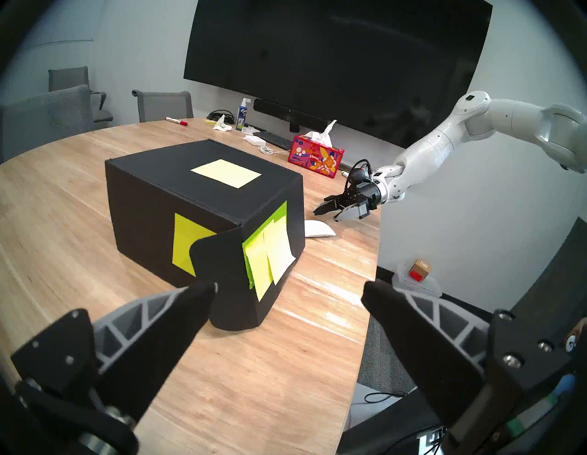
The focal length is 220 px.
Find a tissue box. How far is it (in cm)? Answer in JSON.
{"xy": [321, 158], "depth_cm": 97.3}
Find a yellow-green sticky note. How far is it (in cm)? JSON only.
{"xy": [188, 231], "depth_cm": 25.0}
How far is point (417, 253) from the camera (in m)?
1.532
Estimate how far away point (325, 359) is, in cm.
28.8
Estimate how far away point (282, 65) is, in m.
1.156
